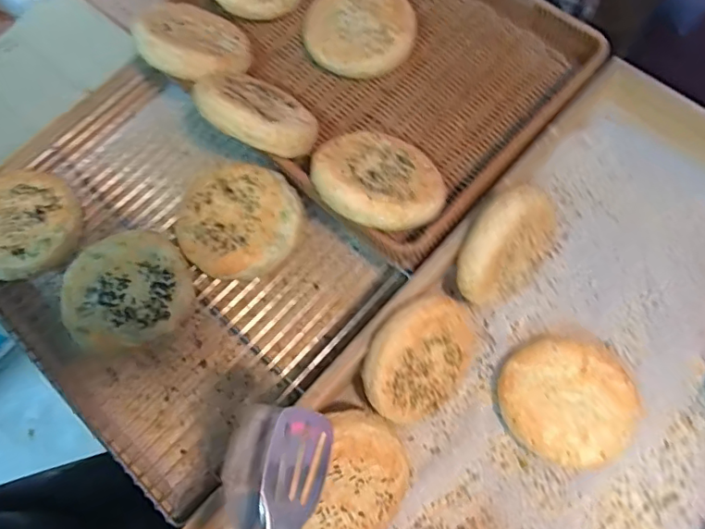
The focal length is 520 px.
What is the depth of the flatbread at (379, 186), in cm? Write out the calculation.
Endpoints: (311, 180), (444, 180)
Physical size: about 12.2 cm
Size in the image = 444 - 311 = 133 px
Distance from the camera = focal length * physical size / size in the image = 520 * 12.2 / 133 = 47.7 cm
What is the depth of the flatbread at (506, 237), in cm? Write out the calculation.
Endpoints: (545, 192), (463, 297)
Physical size: about 12.2 cm
Size in the image = sqrt((545 - 463)^2 + (297 - 192)^2) = 133 px
Distance from the camera = focal length * physical size / size in the image = 520 * 12.2 / 133 = 47.7 cm
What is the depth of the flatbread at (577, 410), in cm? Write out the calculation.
Endpoints: (497, 402), (640, 402)
Physical size: about 13.1 cm
Size in the image = 640 - 497 = 143 px
Distance from the camera = focal length * physical size / size in the image = 520 * 13.1 / 143 = 47.6 cm
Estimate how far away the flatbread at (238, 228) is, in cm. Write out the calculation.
Endpoints: (174, 222), (303, 222)
Physical size: about 12.2 cm
Size in the image = 303 - 174 = 129 px
Distance from the camera = focal length * physical size / size in the image = 520 * 12.2 / 129 = 49.2 cm
